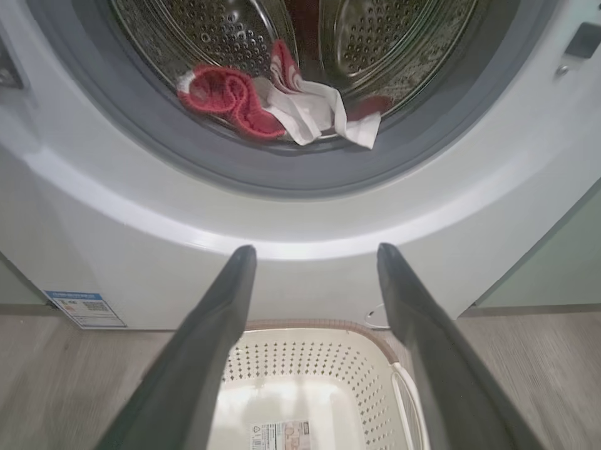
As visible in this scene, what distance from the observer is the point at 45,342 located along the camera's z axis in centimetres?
51.8

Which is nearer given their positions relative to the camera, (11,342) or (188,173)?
(188,173)

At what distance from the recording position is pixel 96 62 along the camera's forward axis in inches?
8.95

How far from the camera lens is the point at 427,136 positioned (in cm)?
26.9

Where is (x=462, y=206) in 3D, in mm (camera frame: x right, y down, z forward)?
(172, -20, 313)

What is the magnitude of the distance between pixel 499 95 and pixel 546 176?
0.329 feet

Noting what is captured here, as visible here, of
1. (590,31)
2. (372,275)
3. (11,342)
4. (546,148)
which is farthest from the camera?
(11,342)

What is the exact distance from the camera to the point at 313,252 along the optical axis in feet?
1.197

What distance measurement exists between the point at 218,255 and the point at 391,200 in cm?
20.1

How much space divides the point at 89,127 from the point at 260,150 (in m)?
0.146

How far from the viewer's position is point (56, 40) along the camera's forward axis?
0.698ft

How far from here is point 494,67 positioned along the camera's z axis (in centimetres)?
22.3

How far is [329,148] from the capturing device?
1.085 feet

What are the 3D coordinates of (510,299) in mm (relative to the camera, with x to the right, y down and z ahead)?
(362, 129, 492)

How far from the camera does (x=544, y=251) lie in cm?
39.2

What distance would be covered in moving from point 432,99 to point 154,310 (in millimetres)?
439

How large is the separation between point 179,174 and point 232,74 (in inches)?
4.54

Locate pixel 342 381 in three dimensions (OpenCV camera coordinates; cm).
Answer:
(6.6, 25.1, 47.6)

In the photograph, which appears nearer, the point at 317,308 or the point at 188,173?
the point at 188,173

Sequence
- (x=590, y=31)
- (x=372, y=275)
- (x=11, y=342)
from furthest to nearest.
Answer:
(x=11, y=342), (x=372, y=275), (x=590, y=31)

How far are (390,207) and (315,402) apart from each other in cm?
33.8

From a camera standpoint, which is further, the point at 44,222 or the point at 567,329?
the point at 567,329

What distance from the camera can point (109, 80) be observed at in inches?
9.34
